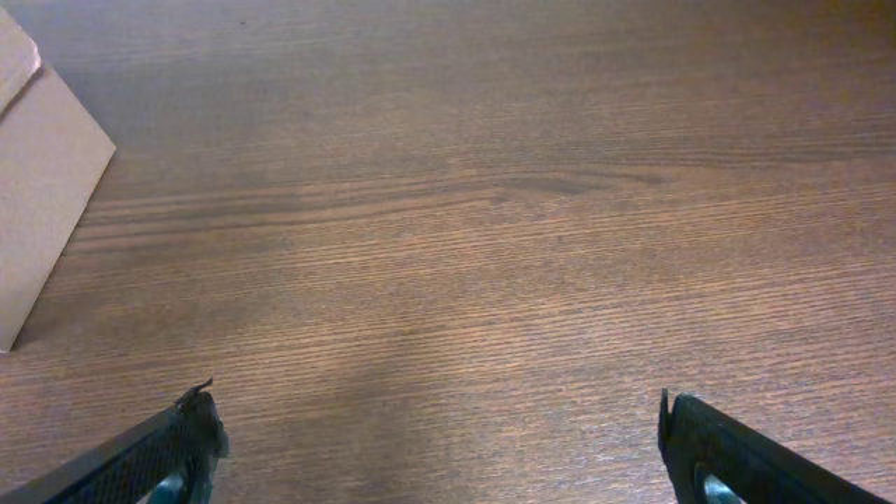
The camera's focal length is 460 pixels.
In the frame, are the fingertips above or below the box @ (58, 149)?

Below

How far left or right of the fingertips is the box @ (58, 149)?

Left 0.201m

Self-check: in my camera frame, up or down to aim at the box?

Up

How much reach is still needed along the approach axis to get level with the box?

About 0.161m

